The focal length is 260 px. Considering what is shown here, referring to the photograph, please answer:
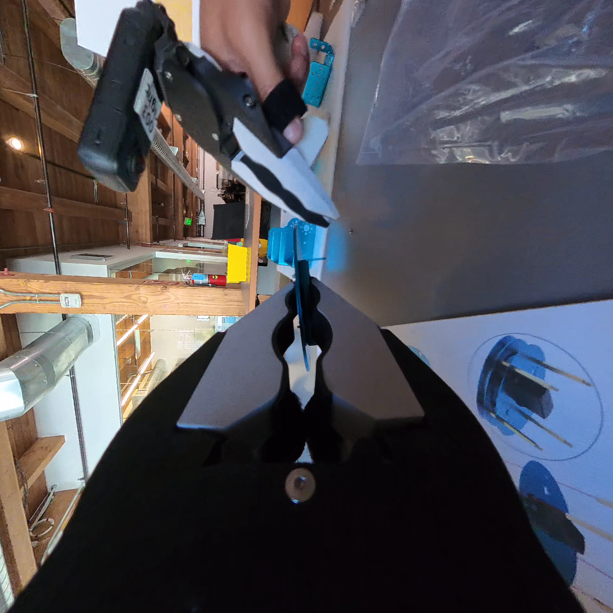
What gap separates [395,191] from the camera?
0.600ft

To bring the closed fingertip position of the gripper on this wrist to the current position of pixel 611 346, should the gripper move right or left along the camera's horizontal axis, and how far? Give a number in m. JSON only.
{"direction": "right", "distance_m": 0.093}

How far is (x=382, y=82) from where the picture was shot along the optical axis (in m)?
0.184

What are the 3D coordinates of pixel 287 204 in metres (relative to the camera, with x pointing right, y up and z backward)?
(-0.017, 0.092, -0.232)

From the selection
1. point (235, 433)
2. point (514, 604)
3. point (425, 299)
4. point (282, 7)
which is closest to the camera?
point (514, 604)

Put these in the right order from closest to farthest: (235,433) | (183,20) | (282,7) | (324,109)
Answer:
(235,433), (282,7), (324,109), (183,20)

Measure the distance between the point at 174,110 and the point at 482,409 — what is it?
290mm

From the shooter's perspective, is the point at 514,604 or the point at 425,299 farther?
the point at 425,299

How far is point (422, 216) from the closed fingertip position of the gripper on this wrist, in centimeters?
8.2

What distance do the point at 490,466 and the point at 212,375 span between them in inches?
2.87

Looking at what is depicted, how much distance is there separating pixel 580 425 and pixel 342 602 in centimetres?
9.7

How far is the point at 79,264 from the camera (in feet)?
11.013

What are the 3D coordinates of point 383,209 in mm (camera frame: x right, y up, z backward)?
(59, 74, -197)

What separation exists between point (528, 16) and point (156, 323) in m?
5.640

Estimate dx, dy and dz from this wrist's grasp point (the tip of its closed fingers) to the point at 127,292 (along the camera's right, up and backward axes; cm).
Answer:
(-158.6, 10.8, -212.2)

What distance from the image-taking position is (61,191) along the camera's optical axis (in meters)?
4.126

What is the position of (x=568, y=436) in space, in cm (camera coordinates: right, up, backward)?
(8.9, -4.4, -8.7)

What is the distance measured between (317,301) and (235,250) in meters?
1.395

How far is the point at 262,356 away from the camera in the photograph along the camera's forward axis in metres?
0.084

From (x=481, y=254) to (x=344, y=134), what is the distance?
8.66 inches

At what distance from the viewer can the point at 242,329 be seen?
9.5cm

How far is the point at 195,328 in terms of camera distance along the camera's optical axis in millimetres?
4499

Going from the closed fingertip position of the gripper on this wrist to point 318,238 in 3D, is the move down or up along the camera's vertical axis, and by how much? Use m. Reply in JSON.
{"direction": "up", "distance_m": 0.070}

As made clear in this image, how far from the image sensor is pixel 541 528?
9.4 centimetres

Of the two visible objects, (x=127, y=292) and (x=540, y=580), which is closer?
(x=540, y=580)

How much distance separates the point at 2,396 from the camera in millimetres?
2007

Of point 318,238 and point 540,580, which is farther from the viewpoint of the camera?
point 318,238
